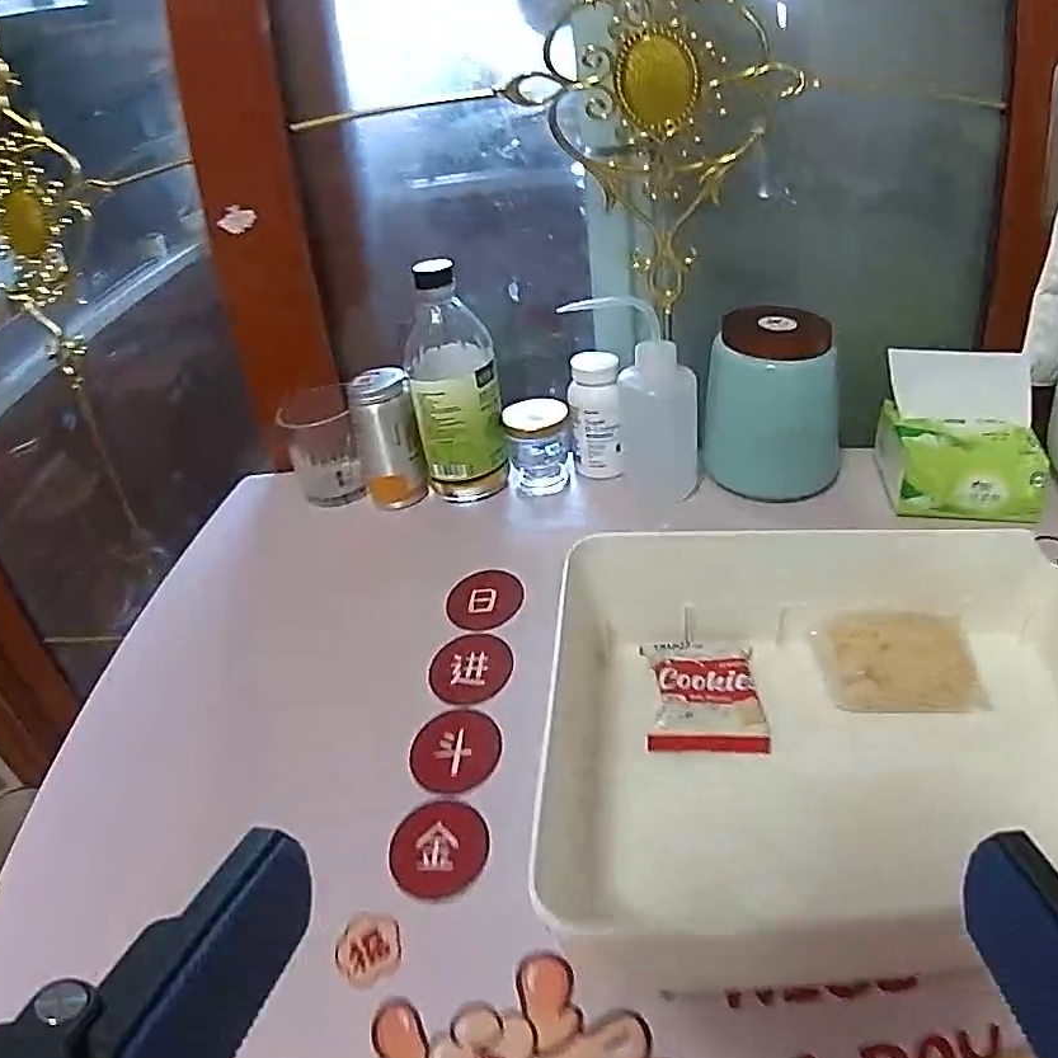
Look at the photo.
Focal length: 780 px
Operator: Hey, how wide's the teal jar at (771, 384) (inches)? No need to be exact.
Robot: 4
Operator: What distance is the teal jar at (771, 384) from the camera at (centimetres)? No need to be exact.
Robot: 56
